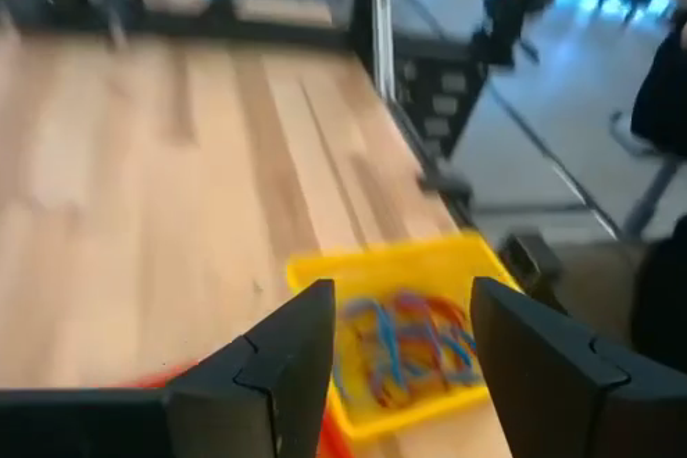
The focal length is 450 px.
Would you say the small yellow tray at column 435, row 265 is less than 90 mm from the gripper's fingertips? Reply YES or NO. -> NO
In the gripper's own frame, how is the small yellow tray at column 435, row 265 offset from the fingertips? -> 40 mm to the right; 94 mm down; 212 mm forward
